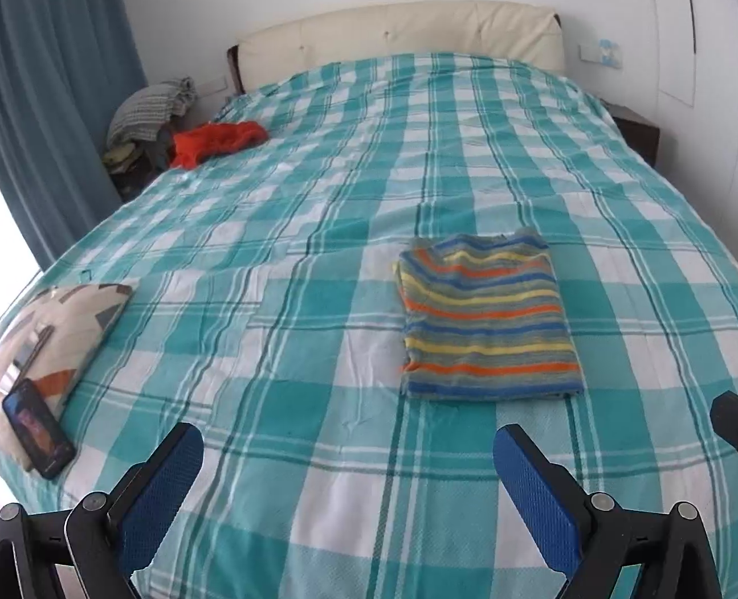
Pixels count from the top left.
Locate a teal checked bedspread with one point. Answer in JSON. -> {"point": [327, 517]}
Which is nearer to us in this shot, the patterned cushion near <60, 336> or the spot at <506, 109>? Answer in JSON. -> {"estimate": "patterned cushion near <60, 336>"}
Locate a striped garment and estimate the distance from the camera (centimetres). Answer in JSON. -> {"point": [487, 321], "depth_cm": 36.4}
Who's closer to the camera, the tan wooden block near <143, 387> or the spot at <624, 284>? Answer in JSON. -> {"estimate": null}
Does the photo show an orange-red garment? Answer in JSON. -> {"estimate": true}
